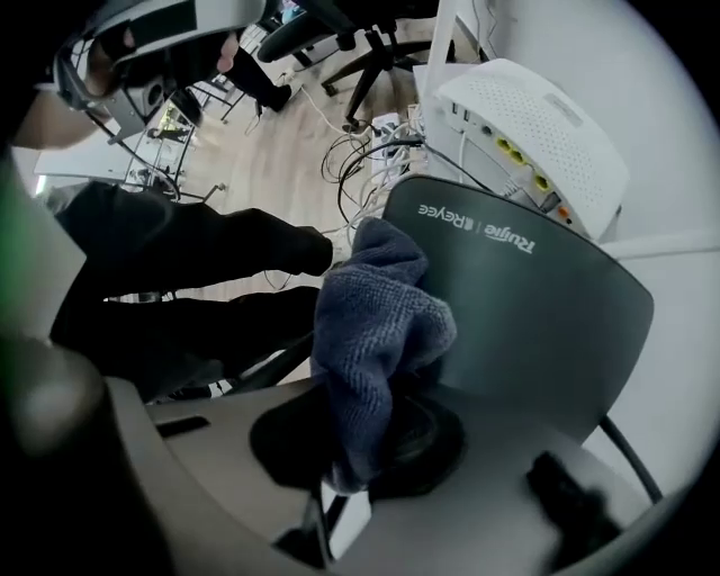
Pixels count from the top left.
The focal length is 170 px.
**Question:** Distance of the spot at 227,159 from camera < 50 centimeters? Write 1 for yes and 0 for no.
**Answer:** 0

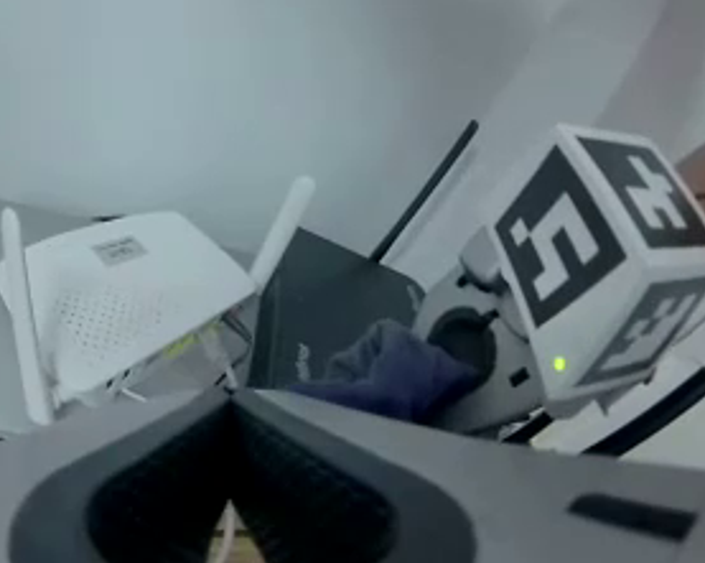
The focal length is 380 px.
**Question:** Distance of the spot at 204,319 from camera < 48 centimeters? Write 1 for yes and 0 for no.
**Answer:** 1

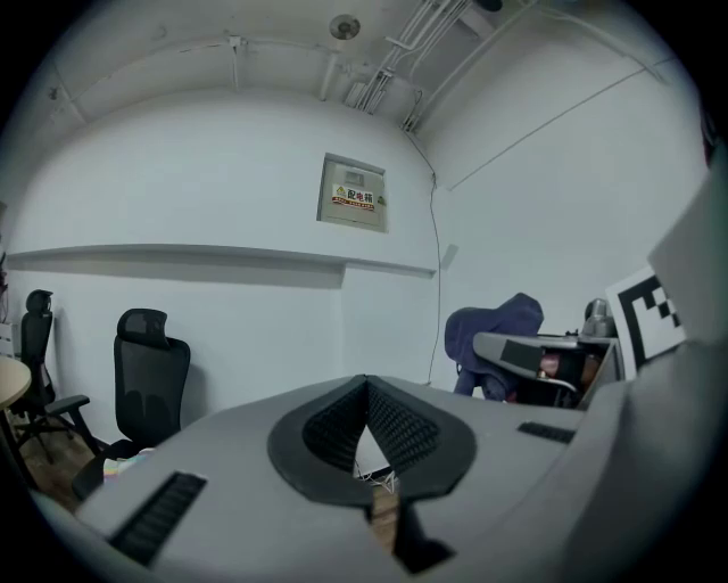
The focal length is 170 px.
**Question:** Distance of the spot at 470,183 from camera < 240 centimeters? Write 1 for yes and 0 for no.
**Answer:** 1

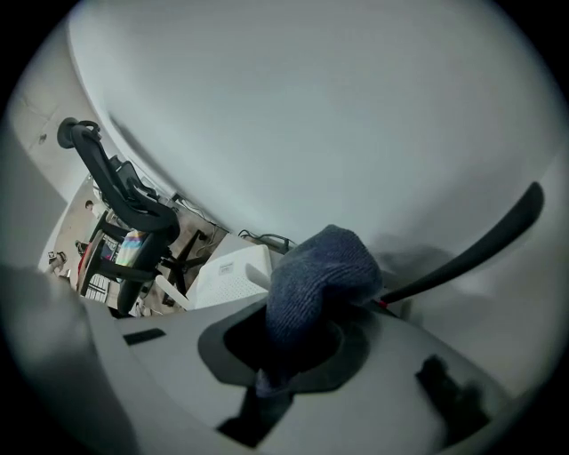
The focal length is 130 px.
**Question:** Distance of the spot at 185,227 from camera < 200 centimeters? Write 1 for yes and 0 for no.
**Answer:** 1

